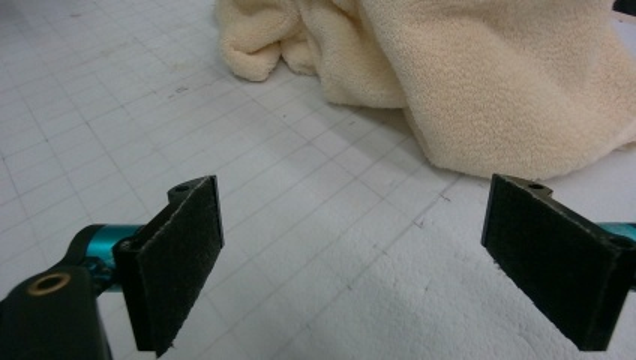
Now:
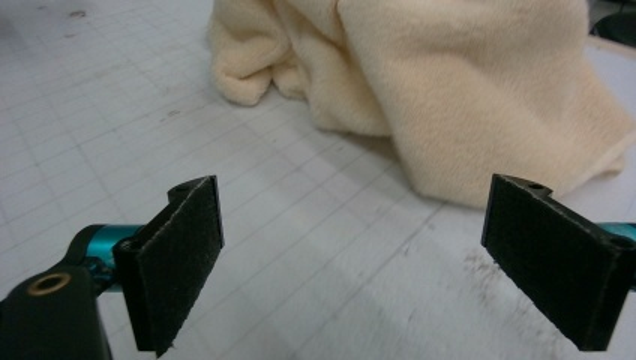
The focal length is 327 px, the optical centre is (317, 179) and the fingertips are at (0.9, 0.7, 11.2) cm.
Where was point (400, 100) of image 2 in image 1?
[416, 67]
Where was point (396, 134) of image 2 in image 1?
[411, 103]
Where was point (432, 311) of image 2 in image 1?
[449, 282]
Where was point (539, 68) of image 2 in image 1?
[562, 33]
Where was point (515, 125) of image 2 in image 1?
[535, 93]
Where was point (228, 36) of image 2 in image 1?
[236, 10]
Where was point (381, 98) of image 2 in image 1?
[396, 65]
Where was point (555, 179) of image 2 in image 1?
[577, 149]
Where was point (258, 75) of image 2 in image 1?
[267, 50]
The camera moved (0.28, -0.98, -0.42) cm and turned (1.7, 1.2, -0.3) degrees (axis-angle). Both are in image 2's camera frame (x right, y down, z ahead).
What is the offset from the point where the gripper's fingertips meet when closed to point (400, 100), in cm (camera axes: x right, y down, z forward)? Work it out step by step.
Match in image 1: (416, 67)
Lens distortion: small
Without the rotation = (416, 67) rotated by (-1.7, -1.2, 0.3) degrees = (408, 79)
Shift in y = 79 - 100 = -21 px
Pixels from centre = 79 - 179 = -100 px
Depth = (focal length * move down - pixels from centre * move ahead) / shift = (327 * (-0.98) - (-100) * (-0.42)) / (-21) = (-320.46 - 42) / (-21) = -362.46 / (-21) = 17.3 cm
Right of the camera = (x - centre x) * depth / focal length = (400 - 317) * 17.3 / 327 = 4.4 cm
Down from the camera = (y - centre y) * depth / focal length = (100 - 179) * 17.3 / 327 = -4.2 cm
From the fingertips = (right, down, depth) - fingertips = (4.4, -4.2, 17.3) - (0.9, 0.7, 11.2) = (3.5, -4.9, 6.1) cm
Would the fingertips close on that exact spot? no
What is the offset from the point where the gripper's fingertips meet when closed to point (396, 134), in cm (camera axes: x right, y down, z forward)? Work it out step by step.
Match in image 1: (411, 103)
Lens distortion: small
Without the rotation = (411, 103) rotated by (-1.7, -1.2, 0.3) degrees = (403, 114)
Shift in y = 114 - 134 = -20 px
Pixels from centre = 114 - 179 = -65 px
Depth = (focal length * move down - pixels from centre * move ahead) / shift = (327 * (-0.98) - (-65) * (-0.42)) / (-20) = (-320.46 - 27.3) / (-20) = -347.76 / (-20) = 17.4 cm
Right of the camera = (x - centre x) * depth / focal length = (396 - 317) * 17.4 / 327 = 4.2 cm
Down from the camera = (y - centre y) * depth / focal length = (134 - 179) * 17.4 / 327 = -2.4 cm
From the fingertips = (right, down, depth) - fingertips = (4.2, -2.4, 17.4) - (0.9, 0.7, 11.2) = (3.3, -3.1, 6.2) cm
Would the fingertips close on that exact spot? no
